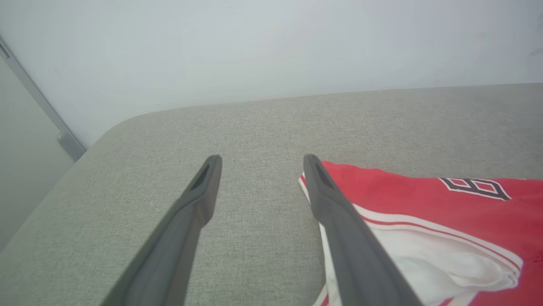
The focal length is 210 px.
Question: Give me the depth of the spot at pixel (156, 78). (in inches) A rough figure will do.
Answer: 22 in

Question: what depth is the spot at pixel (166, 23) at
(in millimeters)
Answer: 485 mm

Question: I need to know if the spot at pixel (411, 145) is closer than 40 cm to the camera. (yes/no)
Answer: yes

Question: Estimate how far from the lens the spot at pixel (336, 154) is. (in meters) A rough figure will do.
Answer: 0.28 m

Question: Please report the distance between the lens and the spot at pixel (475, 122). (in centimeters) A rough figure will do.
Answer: 31 cm

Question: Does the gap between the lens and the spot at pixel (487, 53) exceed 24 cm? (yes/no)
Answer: yes

